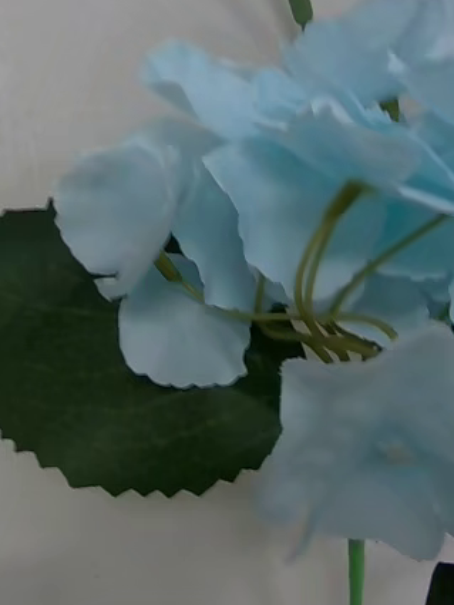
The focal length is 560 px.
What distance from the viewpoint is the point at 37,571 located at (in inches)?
6.00

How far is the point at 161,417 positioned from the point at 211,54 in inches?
4.27

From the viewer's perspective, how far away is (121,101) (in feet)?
0.52

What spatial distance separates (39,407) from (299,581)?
0.10 meters

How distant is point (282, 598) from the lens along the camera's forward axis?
180 millimetres

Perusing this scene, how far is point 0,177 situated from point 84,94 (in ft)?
0.11

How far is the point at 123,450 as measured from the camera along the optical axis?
0.511 feet

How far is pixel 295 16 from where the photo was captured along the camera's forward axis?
17.0 centimetres

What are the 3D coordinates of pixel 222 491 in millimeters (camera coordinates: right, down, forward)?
(-1, 58, 172)

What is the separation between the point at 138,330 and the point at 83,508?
0.06 metres

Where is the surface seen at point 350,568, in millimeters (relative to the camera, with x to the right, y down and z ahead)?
(41, 88, 188)

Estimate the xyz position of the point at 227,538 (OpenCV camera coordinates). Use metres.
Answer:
(0.000, 0.073, 0.173)

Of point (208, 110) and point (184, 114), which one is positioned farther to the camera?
point (184, 114)

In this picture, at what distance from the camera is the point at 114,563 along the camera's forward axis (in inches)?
6.31

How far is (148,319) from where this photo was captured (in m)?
0.14

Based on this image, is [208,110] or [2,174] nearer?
[208,110]

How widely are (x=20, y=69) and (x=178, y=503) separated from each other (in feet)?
0.43

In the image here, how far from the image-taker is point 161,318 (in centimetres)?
14.4

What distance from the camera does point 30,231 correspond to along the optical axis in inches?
5.83

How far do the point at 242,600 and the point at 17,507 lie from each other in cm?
7.7
